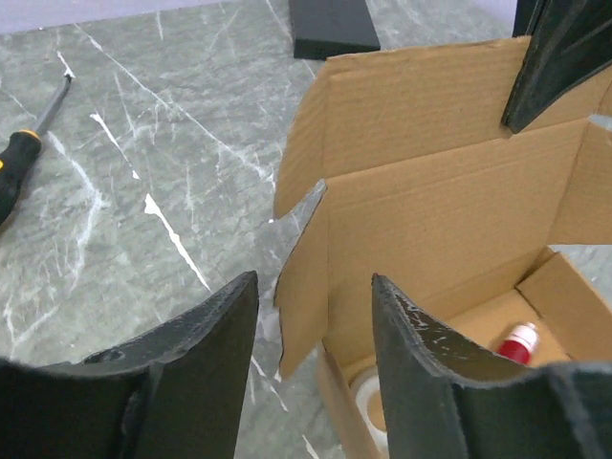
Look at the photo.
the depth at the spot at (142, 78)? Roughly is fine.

42 cm.

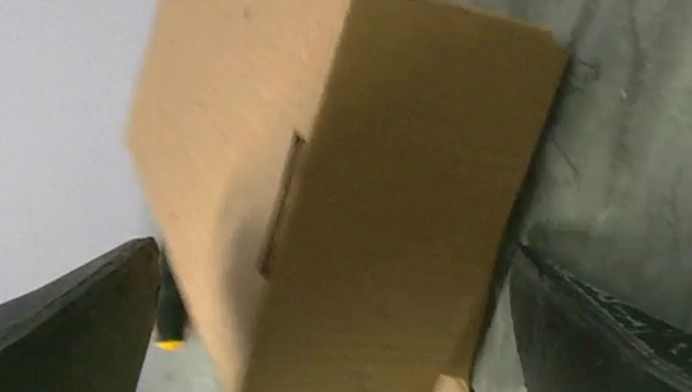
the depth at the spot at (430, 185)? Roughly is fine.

13 cm.

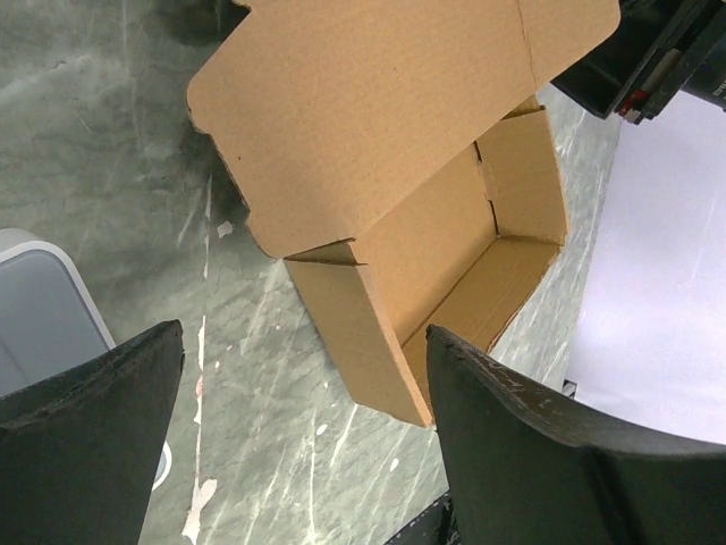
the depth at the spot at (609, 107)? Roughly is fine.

32 cm.

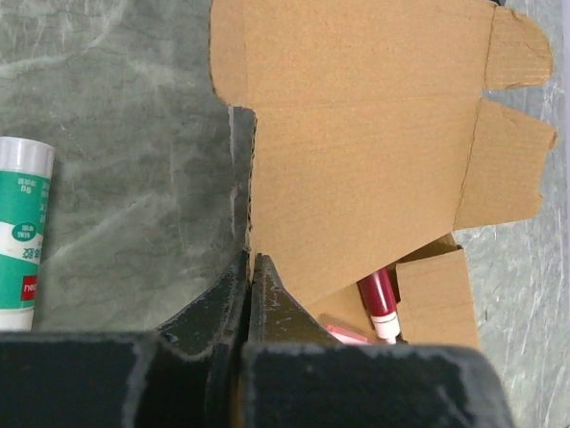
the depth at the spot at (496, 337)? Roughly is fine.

44 cm.

